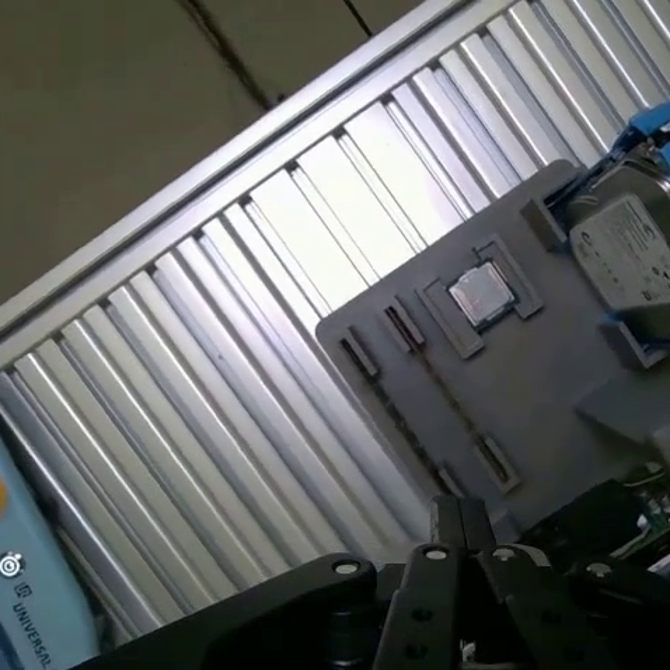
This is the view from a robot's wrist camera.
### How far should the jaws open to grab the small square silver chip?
1.3 inches.

